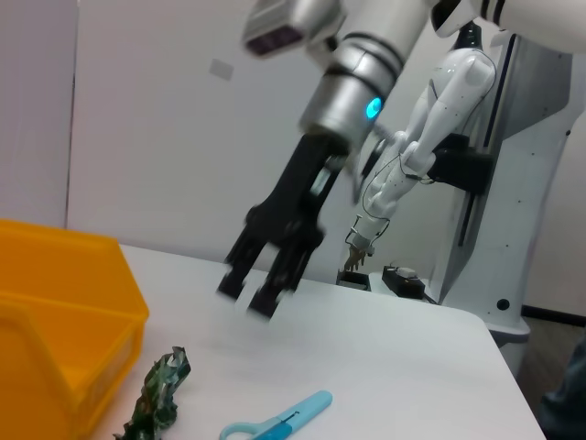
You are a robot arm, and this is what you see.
Q: Which is the more faraway one, the spot at <537, 388> or the bin at <55, 311>?
A: the spot at <537, 388>
Q: How far away does the scissors at <276, 421> sit from the point where this was shot?
A: 1.5 feet
Q: Compare the depth of the spot at <564, 54> and the spot at <13, 176>; which is closer to the camera?
A: the spot at <13, 176>
Q: Find the distance between the bin at <55, 311> and the scissors at <276, 421>.
A: 0.7 feet
Q: how far away is the spot at <519, 67> from the camera in this shot
A: 6.1 feet
Q: Guess how far the spot at <437, 317> is from the lens.
A: 2.4 feet
Q: Estimate depth: the spot at <458, 192>.
A: 6.9 feet
Q: Could you work out the distance between the spot at <437, 317> and the spot at <537, 388>?
A: 5.8 feet
